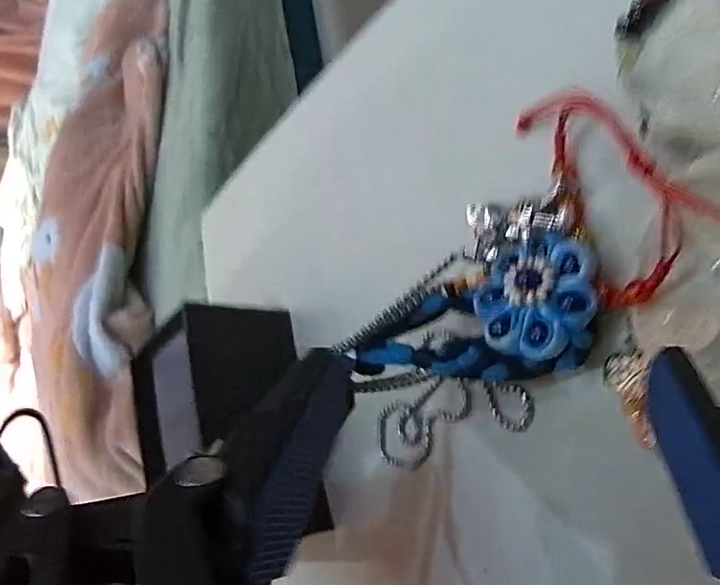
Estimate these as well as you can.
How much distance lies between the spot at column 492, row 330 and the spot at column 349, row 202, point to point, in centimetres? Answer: 11.8 centimetres
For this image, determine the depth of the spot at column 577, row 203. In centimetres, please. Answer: 16.1 centimetres
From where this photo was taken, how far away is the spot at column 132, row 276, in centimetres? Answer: 54.7 centimetres
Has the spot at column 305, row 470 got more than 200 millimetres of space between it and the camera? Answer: No
